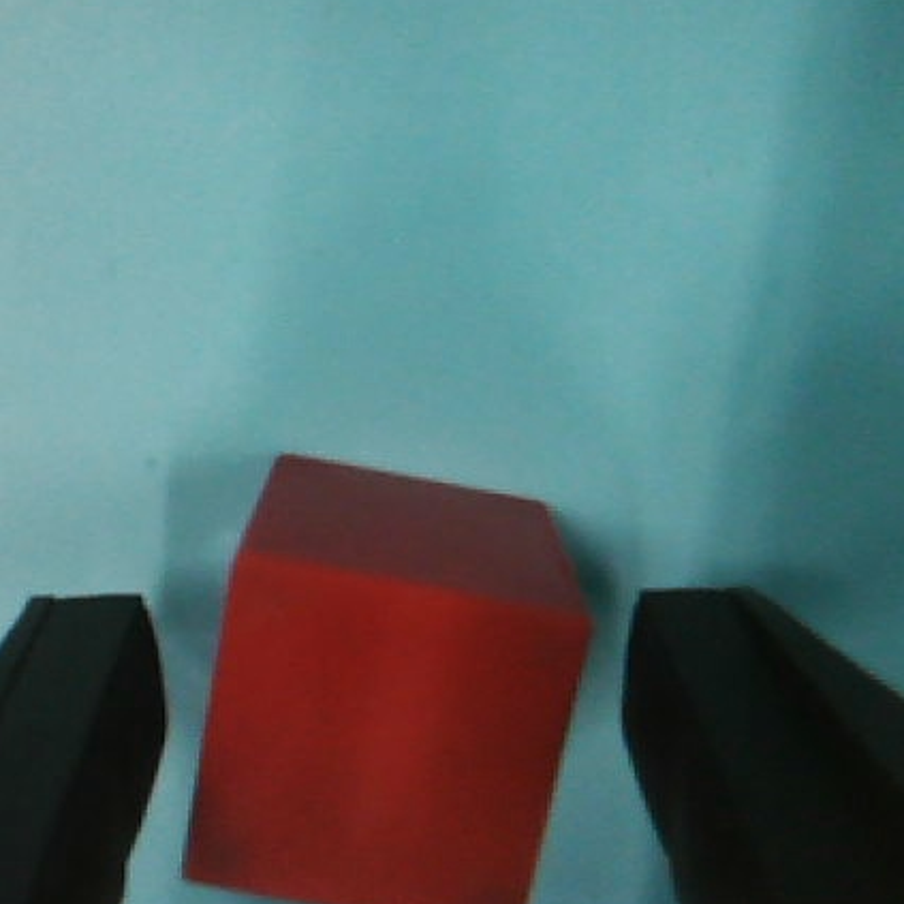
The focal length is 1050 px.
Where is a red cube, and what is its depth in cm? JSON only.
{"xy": [400, 657], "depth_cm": 11.5}
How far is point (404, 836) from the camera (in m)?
0.118
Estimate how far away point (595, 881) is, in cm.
16.3
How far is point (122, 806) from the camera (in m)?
0.104
